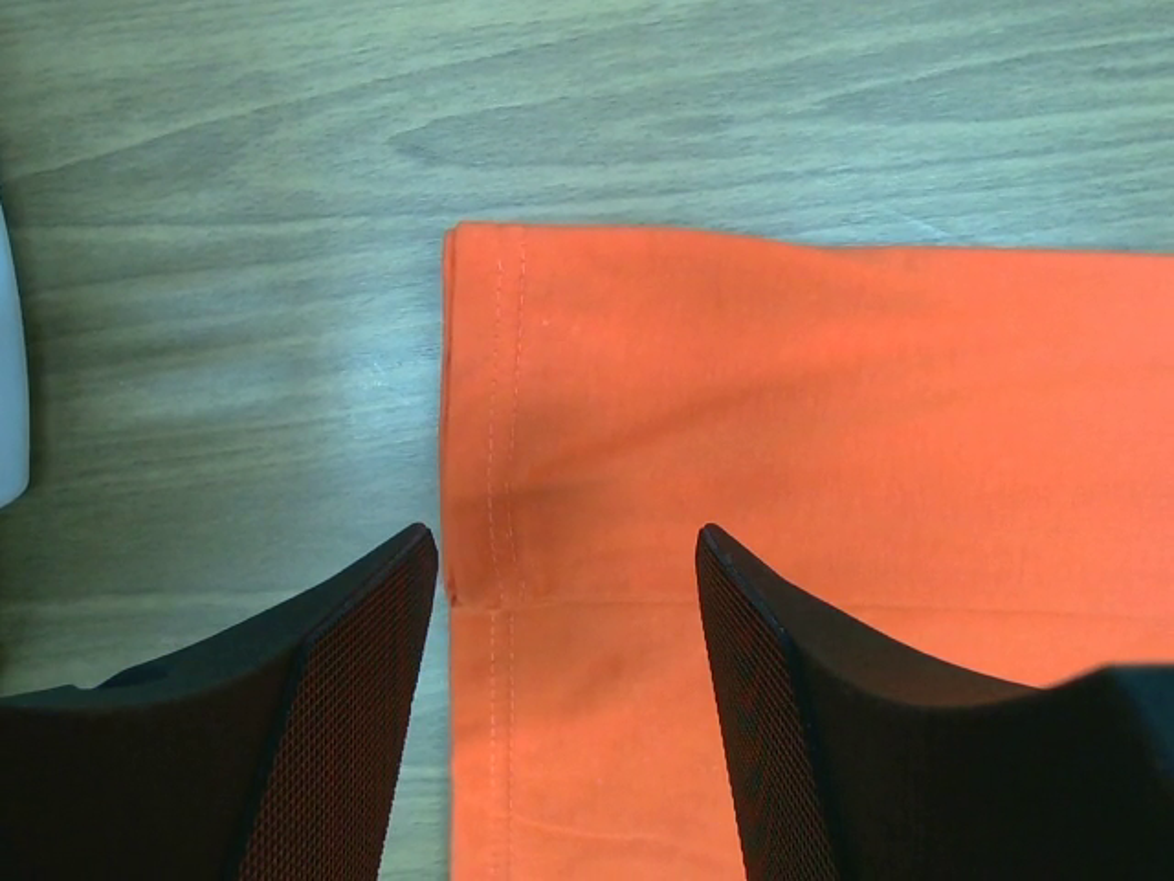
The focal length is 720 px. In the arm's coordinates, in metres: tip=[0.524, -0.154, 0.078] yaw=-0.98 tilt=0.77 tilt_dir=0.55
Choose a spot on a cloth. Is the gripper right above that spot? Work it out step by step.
Cloth: at (930, 430)
Going straight down, the gripper lands at: (561, 498)
Offset right in the image: about 0.102 m
Offset up in the image: about 0.018 m
Image right, in the arm's axes = (cos(yaw), sin(yaw)) = (cos(-0.98), sin(-0.98)) = (0.557, -0.830)
Image up, in the arm's axes = (-sin(yaw), cos(yaw)) = (0.830, 0.557)
Move = offset right * image right + offset up * image up = 0.102 * (0.557, -0.830) + 0.018 * (0.830, 0.557) = (0.072, -0.075) m
Target = tip + move = (0.524, -0.154) + (0.072, -0.075) = (0.596, -0.229) m
Length of the move = sqrt(0.072^2 + (-0.075)^2) = 0.104 m
Lined up (within 0.02 m)? 0.104 >= 0.02, so no
